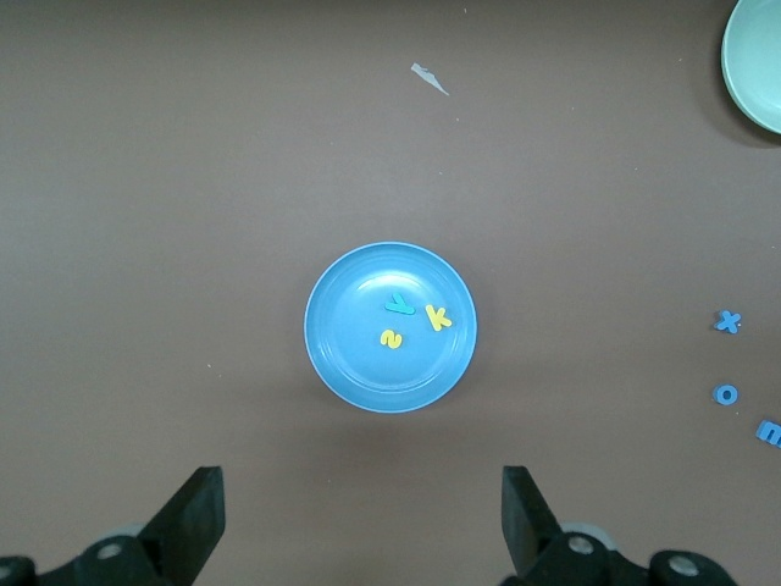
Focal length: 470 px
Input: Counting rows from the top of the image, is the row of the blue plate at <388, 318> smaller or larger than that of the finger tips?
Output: Smaller.
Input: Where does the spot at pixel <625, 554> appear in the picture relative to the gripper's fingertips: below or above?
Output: Below.
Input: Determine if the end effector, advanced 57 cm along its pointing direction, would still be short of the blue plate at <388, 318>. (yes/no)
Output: No.
